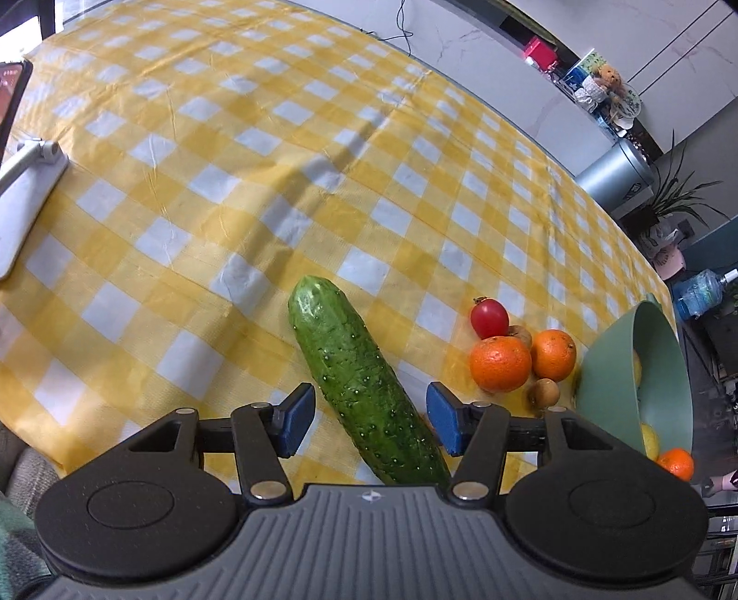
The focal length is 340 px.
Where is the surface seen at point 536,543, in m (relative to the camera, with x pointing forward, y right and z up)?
(0.042, 0.028, -0.039)

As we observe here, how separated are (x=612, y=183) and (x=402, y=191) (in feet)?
4.942

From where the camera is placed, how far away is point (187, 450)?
70 millimetres

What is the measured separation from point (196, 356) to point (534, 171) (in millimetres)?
452

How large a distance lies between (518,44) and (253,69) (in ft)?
5.500

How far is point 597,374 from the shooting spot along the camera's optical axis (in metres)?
0.243

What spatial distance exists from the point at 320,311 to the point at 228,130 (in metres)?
0.175

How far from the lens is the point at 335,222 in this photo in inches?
9.36

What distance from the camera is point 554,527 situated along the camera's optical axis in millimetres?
45

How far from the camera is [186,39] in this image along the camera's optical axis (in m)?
0.257

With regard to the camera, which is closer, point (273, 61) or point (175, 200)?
point (175, 200)

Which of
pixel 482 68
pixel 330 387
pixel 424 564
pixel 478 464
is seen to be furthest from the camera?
pixel 482 68

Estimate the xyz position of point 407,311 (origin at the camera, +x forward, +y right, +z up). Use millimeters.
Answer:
(236, 25, -2)

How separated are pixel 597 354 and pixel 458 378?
5.66 inches

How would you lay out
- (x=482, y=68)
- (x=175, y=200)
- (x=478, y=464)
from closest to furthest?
(x=478, y=464), (x=175, y=200), (x=482, y=68)

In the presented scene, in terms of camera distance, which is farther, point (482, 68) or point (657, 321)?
point (482, 68)

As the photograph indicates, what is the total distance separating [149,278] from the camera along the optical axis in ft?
0.560

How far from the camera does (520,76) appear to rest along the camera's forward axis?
1203mm

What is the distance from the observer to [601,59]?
1072mm

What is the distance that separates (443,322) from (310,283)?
10.6 centimetres

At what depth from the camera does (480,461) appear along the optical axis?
7.0 cm

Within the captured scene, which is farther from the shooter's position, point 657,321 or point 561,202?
point 561,202

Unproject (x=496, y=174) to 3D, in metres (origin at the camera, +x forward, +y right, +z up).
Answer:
(0.357, 0.146, 0.154)
